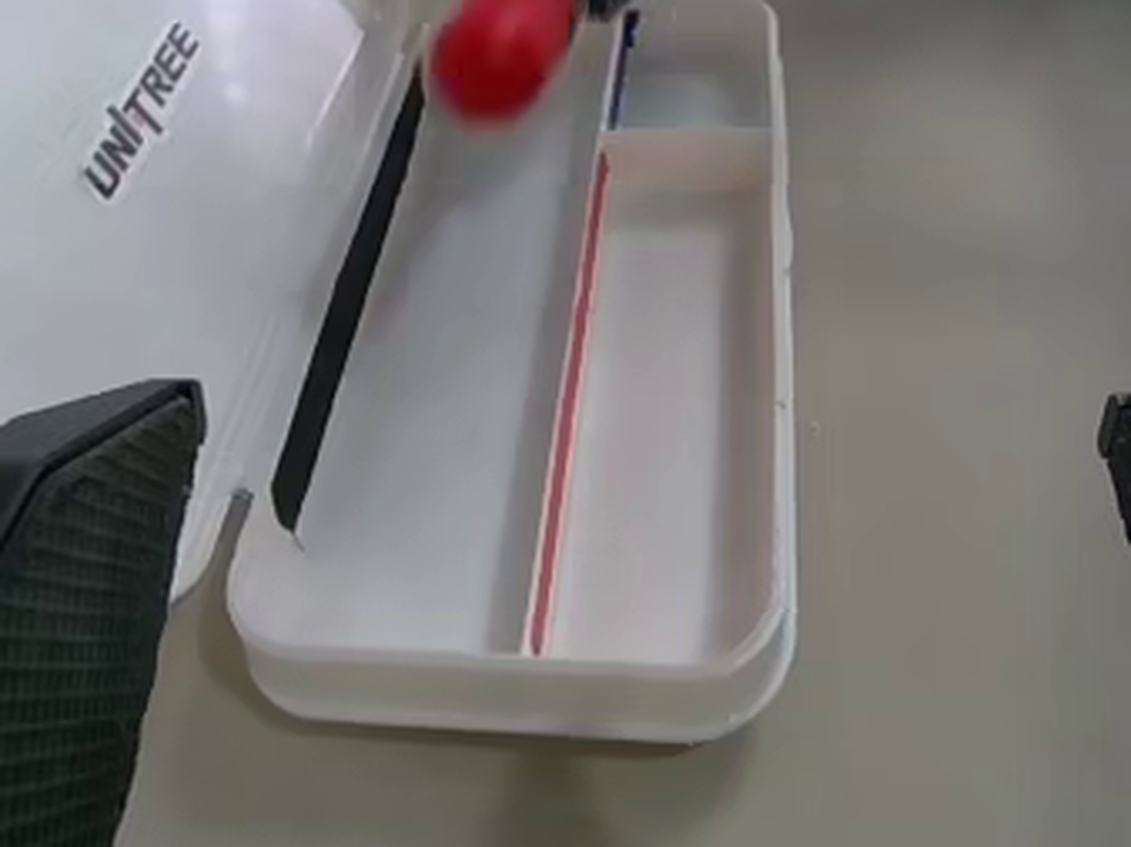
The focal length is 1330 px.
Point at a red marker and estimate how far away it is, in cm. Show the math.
Position in the image: (506, 41)
Edge pixels: (460, 11), (554, 63)
Span in the image = sqrt((554 - 460)^2 + (63 - 11)^2) = 107 px
Actual span ≈ 1.8 cm
Depth = focal length * actual span / span in the image = 1330 * 1.8 / 107 = 22.4 cm
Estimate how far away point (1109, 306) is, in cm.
26.1
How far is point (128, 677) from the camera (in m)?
0.086
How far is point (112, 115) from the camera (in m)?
0.224
